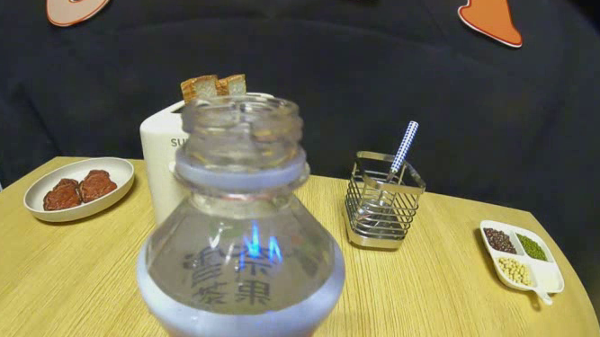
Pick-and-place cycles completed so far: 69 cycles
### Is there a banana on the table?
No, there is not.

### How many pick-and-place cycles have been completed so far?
69 cycles

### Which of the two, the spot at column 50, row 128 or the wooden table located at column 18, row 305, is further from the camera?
spot at column 50, row 128

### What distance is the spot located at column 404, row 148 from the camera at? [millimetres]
365

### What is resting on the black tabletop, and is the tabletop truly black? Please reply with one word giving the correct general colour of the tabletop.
Tan

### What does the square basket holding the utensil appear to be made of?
Metal wire

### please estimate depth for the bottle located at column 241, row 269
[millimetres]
65

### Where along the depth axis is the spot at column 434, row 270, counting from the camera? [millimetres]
308

